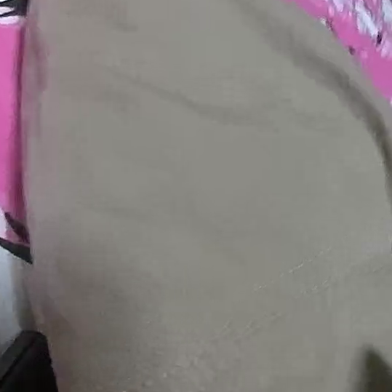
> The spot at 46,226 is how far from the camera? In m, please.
Around 0.106 metres
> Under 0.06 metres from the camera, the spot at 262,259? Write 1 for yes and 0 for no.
0
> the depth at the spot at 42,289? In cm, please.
Around 10.0 centimetres
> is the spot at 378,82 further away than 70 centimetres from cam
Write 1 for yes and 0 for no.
0
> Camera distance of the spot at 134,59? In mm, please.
Around 135 millimetres
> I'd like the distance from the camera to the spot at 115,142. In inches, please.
Around 4.8 inches
